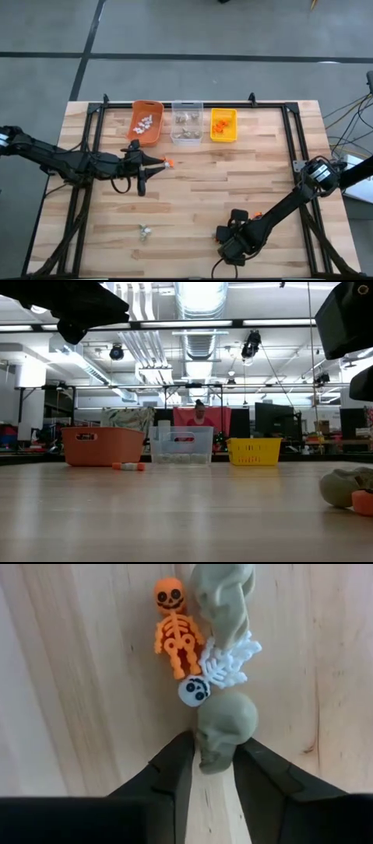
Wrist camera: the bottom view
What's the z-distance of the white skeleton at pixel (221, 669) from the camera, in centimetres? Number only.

8.7

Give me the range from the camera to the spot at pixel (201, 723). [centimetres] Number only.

9.3

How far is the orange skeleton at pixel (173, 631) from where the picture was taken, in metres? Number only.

0.086

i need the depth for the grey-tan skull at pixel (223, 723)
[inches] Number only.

3.6

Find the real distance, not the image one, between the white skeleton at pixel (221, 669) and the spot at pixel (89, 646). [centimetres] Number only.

5.2

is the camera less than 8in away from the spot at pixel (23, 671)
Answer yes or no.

Yes.

